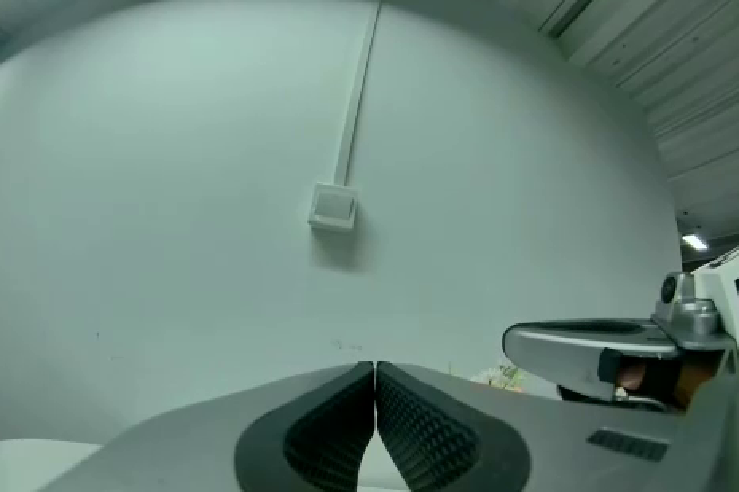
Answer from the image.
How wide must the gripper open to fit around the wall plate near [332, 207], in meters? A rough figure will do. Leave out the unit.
0.08
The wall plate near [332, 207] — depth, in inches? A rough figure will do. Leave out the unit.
18
